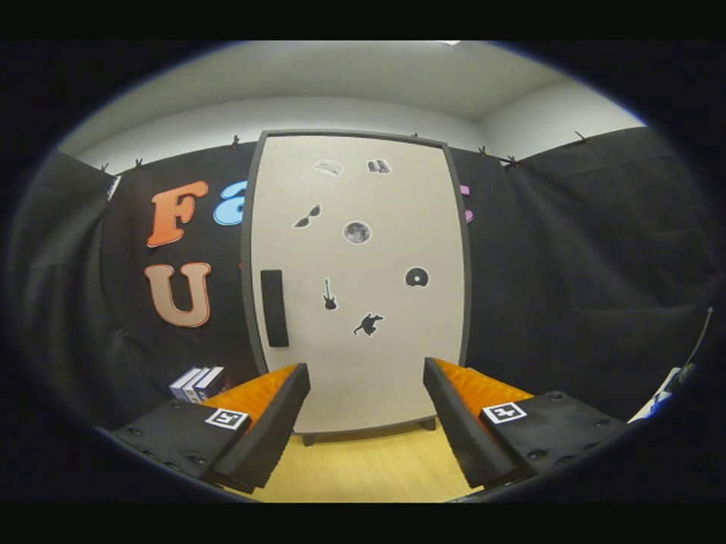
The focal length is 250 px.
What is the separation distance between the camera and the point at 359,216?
1.260ft

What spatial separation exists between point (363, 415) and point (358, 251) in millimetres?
359

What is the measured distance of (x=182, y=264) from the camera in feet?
2.430

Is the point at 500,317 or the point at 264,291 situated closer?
the point at 264,291

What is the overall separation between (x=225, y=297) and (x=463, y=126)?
2.713m

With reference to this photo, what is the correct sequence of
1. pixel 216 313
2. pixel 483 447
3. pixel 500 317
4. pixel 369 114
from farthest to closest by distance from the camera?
pixel 369 114, pixel 500 317, pixel 216 313, pixel 483 447

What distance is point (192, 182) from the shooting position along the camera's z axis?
0.810 meters

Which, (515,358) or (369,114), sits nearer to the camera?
(515,358)

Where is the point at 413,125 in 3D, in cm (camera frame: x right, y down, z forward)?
(45.9, -155.4, 187.5)

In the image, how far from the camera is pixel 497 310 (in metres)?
1.011

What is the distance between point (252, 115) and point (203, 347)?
1.922 meters

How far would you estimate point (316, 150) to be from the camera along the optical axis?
0.378 meters

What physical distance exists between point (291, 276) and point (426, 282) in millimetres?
219

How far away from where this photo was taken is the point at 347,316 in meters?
0.378

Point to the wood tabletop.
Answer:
(365, 468)

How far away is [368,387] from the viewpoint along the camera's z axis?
0.398m

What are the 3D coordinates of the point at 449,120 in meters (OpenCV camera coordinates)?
(0.885, -1.808, 1.981)

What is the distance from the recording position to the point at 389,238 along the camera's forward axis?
0.393 meters
